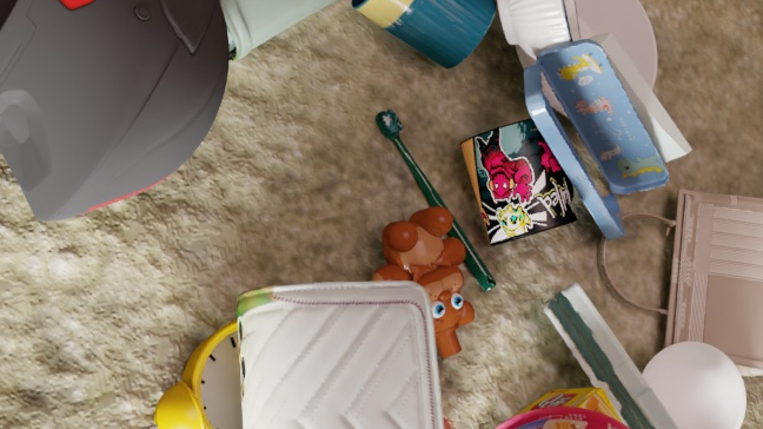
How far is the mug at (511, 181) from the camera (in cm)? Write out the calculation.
Opposite edges: (503, 126), (536, 233)
Real span ≈ 10.4 cm
Span in the image = sqrt((536 - 503)^2 + (233 - 126)^2) = 112 px
Focal length ≈ 1080 px
Depth = focal length * real span / span in the image = 1080 * 10.4 / 112 = 100.3 cm
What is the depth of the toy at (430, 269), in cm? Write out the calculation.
Opposite edges: (395, 221), (449, 357)
Real span ≈ 12.7 cm
Span in the image = sqrt((449 - 395)^2 + (357 - 221)^2) = 146 px
Depth = focal length * real span / span in the image = 1080 * 12.7 / 146 = 93.9 cm
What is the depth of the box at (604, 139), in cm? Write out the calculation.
Opposite edges: (527, 67), (623, 235)
Real span ≈ 17.6 cm
Span in the image = sqrt((623 - 527)^2 + (235 - 67)^2) = 193 px
Depth = focal length * real span / span in the image = 1080 * 17.6 / 193 = 98.5 cm
